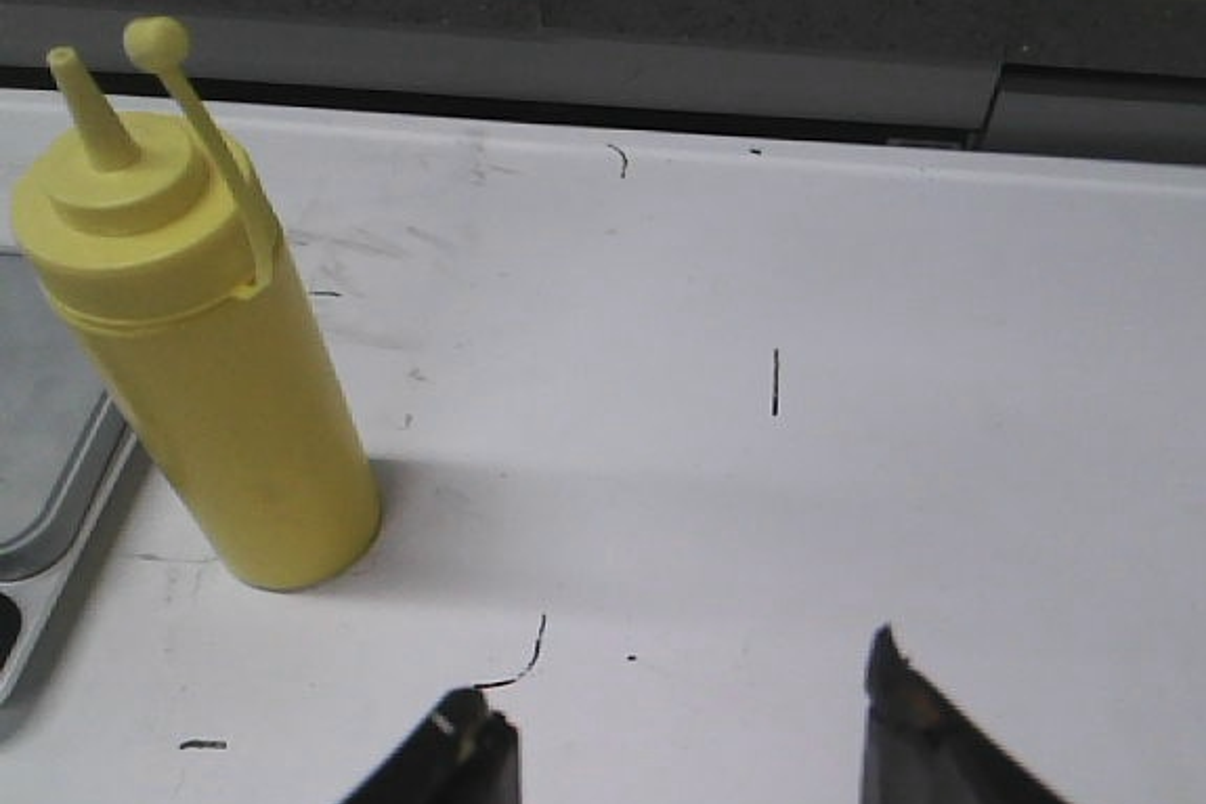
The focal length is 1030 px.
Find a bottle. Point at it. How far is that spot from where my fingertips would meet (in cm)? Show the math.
Where the fingertips would meet: pixel (691, 757), depth ≈ 11.7 cm
Bottle: pixel (152, 236), depth ≈ 25.8 cm
Forward = object depth − fingertip depth = 25.8 − 11.7 = 14.1 cm
Right of the fingertips ≈ -13.0 cm
Down from the fingertips ≈ -9.1 cm
Straight-line distance = √(forward² + right² + down²) = √(14.1² + (-13.0)² + (-9.1)²) = 21.2 cm
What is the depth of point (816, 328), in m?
0.47
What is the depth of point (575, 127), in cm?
54.0
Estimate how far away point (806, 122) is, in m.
0.54
